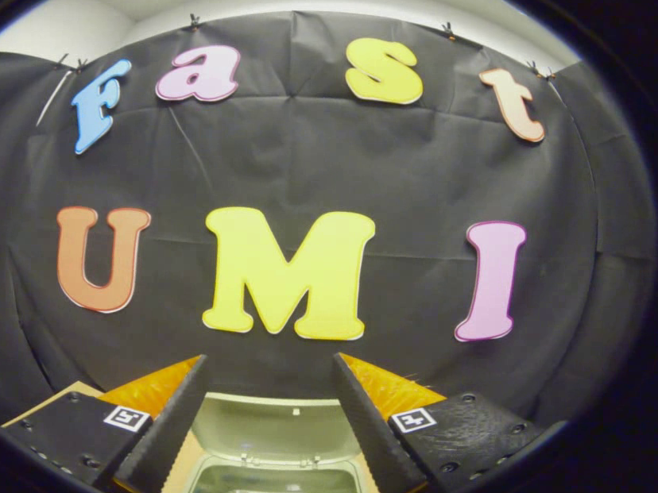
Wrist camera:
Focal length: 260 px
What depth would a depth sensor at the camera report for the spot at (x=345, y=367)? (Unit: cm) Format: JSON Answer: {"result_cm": 13.5}
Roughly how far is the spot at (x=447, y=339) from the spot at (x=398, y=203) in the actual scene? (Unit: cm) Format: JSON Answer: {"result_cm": 35.6}
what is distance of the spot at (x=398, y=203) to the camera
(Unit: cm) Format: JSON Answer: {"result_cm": 50.7}
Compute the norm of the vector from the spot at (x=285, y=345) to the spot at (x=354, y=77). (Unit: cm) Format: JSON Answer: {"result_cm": 72.8}
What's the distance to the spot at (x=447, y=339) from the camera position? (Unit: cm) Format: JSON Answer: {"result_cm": 49.2}
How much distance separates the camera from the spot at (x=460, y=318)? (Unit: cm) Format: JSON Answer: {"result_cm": 48.8}
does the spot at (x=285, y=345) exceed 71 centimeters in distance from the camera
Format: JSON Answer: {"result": false}
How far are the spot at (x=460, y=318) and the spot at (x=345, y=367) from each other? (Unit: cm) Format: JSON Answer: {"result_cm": 46.6}
